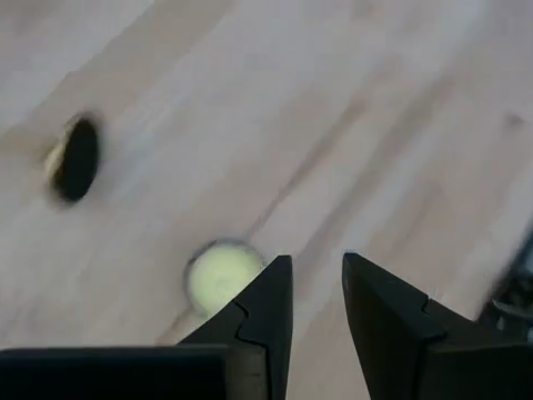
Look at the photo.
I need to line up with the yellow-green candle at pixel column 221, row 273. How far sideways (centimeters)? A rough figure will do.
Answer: left by 6 cm
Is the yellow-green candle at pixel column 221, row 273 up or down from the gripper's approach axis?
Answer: down
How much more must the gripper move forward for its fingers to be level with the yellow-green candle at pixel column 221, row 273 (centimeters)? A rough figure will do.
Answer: ~14 cm
